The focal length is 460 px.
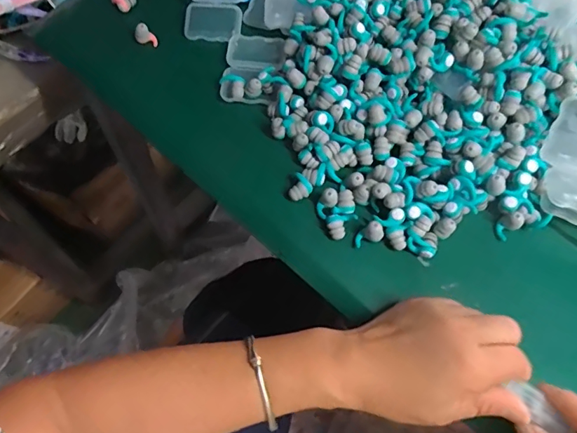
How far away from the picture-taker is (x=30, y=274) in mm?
845

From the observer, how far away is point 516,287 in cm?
37.4

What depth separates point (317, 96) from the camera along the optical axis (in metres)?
0.40

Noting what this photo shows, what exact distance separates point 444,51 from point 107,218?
81.3 centimetres

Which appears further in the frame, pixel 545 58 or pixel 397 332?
pixel 545 58

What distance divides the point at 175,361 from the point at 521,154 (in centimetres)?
30.3

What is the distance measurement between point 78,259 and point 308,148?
777 millimetres

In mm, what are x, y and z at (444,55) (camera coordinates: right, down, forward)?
(127, -133, 389)

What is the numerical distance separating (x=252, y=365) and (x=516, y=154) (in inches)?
10.33

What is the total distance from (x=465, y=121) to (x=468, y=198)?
6.6 centimetres

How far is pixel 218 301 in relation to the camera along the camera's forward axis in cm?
56.0

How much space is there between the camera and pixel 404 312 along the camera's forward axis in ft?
1.05

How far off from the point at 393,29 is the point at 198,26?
18.4cm

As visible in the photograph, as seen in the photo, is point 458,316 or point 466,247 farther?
point 466,247

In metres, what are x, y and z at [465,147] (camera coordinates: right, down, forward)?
(0.138, -0.055, 0.378)

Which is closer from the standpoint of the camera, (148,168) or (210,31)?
(210,31)

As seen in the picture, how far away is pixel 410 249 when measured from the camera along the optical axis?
1.206 ft

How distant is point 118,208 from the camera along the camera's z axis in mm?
1001

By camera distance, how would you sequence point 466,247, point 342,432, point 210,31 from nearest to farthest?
point 466,247, point 210,31, point 342,432

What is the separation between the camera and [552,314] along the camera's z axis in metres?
0.37

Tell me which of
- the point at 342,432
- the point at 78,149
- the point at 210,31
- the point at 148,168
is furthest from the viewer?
the point at 78,149

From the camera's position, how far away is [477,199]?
0.38m

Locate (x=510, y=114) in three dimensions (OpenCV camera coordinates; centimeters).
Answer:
(17.7, -8.3, 38.8)
